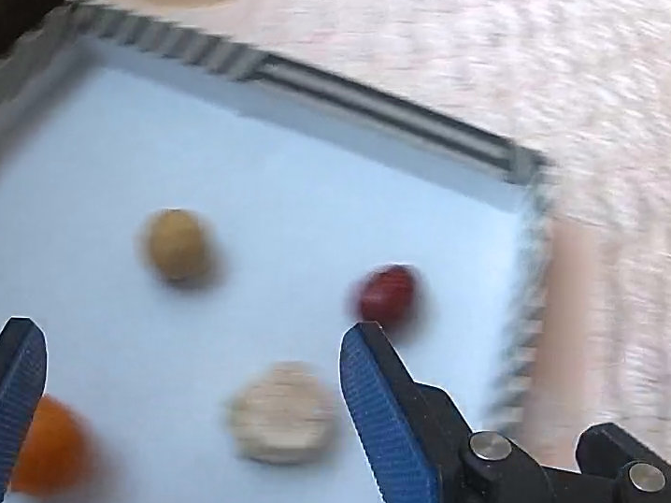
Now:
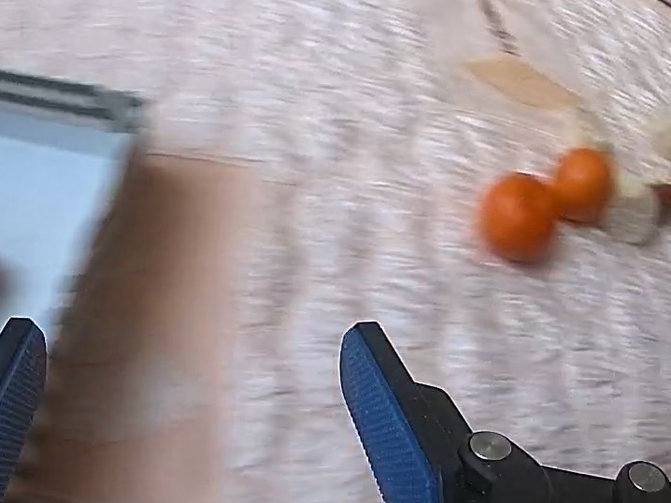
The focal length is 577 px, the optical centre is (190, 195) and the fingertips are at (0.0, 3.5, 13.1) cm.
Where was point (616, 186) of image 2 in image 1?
out of view
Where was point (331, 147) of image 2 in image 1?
[636, 219]
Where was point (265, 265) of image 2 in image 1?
[608, 313]
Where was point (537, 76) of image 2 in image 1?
out of view
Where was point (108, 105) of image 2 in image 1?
[514, 158]
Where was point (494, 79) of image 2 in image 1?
out of view
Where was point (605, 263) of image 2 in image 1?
out of view
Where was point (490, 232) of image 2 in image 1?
out of view
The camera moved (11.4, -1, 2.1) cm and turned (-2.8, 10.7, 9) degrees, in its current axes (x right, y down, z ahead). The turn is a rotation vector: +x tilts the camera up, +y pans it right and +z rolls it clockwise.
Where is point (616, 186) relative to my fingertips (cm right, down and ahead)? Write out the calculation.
Match in image 1: out of view, so can't triangulate
Depth ≈ 20.5 cm
Right of the camera ≈ 18.9 cm
Down from the camera ≈ -0.4 cm
Offset = (right, down, depth) - fingertips = (18.9, -0.4, 20.5) - (0.0, 3.5, 13.1) = (18.9, -3.9, 7.4) cm
Is that point where the fingertips would close? no
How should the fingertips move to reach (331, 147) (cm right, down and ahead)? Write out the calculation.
Match in image 1: (636, 219)
Lens distortion: too large to triangulate
Depth ≈ 23.6 cm
Right of the camera = (x - centre x) × depth / focal length = (331 - 190) × 23.6 / 577 = 5.8 cm
Down from the camera = (y - centre y) × depth / focal length = (147 - 195) × 23.6 / 577 = -2.0 cm
Offset = (right, down, depth) - fingertips = (5.8, -2.0, 23.6) - (0.0, 3.5, 13.1) = (5.8, -5.5, 10.5) cm
Is that point where the fingertips would close? no
